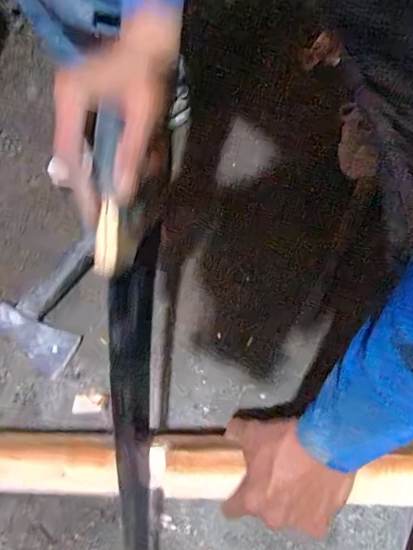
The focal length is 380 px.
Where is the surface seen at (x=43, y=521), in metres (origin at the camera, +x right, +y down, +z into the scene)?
(-0.188, 0.286, 0.442)

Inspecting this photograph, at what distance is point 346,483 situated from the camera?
329mm

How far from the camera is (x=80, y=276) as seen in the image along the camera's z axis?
542mm

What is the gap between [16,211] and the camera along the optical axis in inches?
23.55

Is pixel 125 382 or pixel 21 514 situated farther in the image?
pixel 21 514

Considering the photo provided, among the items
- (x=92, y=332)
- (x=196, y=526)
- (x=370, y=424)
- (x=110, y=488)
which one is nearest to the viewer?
(x=370, y=424)

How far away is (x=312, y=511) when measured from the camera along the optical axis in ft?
1.076

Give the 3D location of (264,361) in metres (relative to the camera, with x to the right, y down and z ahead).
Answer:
(0.076, 0.113, 0.501)

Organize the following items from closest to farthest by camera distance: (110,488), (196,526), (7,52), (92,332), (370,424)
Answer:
(370,424) < (110,488) < (196,526) < (92,332) < (7,52)

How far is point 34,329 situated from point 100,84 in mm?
351

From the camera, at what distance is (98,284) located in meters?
0.540

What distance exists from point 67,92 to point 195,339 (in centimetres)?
34.4

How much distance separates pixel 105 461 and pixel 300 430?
0.674 ft

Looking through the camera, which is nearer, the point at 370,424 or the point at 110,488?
the point at 370,424

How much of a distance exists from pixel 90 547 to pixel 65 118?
450 millimetres

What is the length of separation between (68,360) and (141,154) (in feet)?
1.112

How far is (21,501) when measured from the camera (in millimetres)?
451

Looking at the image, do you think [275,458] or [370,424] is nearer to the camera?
[370,424]

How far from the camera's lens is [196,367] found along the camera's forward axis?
509mm

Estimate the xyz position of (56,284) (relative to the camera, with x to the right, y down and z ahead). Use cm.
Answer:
(-20.9, 1.3, 53.1)

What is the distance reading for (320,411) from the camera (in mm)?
308

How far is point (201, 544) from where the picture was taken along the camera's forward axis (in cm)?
43.4

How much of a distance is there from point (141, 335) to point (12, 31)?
2.380ft
